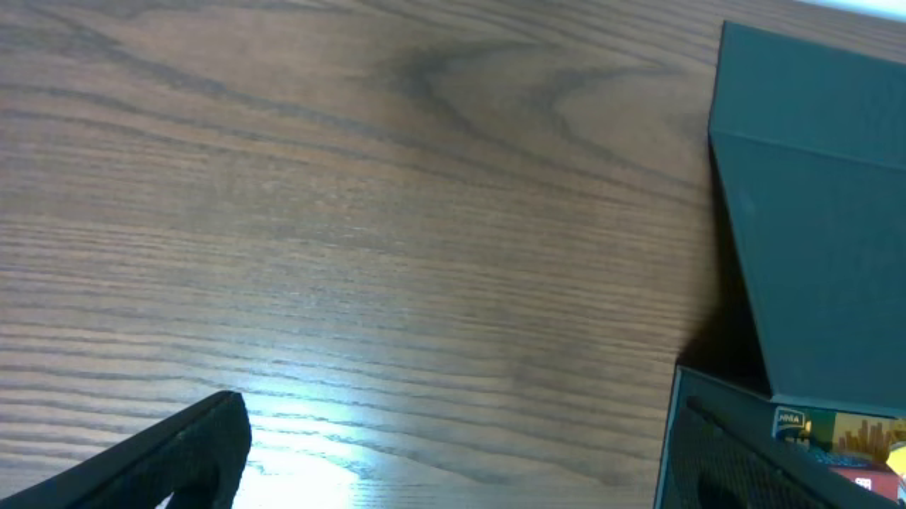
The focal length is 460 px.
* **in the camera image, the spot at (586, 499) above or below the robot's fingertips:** below
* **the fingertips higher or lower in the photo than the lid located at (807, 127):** lower
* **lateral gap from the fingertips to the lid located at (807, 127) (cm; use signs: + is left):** -25.4
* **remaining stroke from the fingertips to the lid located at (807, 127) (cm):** 26.6
